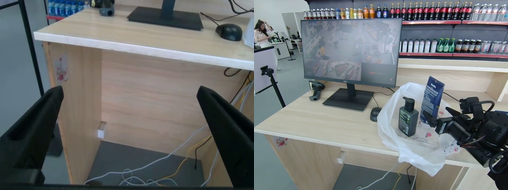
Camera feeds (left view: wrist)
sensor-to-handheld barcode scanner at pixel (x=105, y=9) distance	54.7 centimetres
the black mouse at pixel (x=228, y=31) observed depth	46.2 centimetres
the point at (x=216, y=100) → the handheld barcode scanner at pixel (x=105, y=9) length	52.7 centimetres
